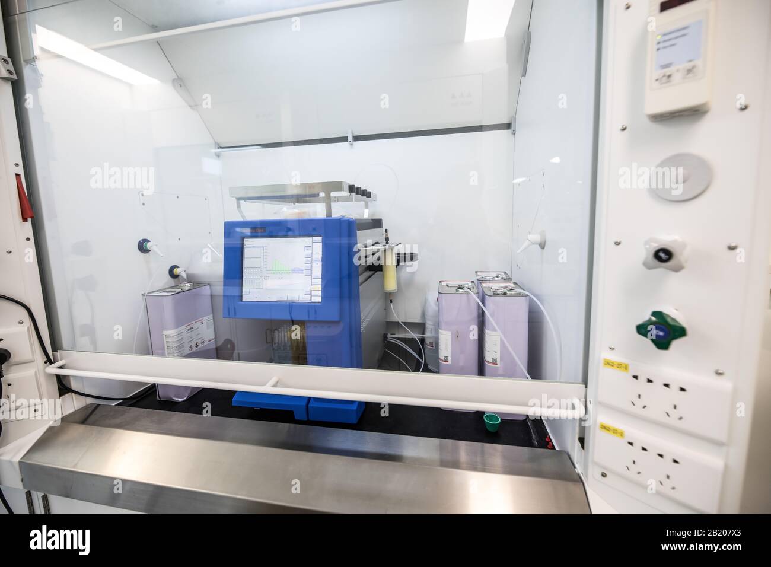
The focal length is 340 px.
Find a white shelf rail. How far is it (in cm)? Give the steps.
Position in the image: (338, 382)
Opposite edges: (49, 366), (585, 405)
Apparent span = sqrt((585 - 49)^2 + (405 - 366)^2) = 537 px
Physical span ≈ 114.8 cm
Depth = focal length * physical span / apparent span = 340 * 114.8 / 537 = 72.7 cm
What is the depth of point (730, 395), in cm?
48.6
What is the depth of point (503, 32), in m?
0.97
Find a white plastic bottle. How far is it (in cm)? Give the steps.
Position in the image: (431, 330)
Opposite edges: (430, 292), (433, 371)
Apparent span = sqrt((433 - 430)^2 + (371 - 292)^2) = 79 px
Physical span ≈ 24.4 cm
Depth = focal length * physical span / apparent span = 340 * 24.4 / 79 = 105.0 cm
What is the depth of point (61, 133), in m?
0.89
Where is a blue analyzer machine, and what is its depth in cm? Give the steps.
Position in the image: (300, 299)
Opposite edges: (277, 219), (334, 420)
Apparent span = sqrt((334 - 277)^2 + (420 - 219)^2) = 209 px
Physical span ≈ 51.5 cm
Depth = focal length * physical span / apparent span = 340 * 51.5 / 209 = 83.8 cm
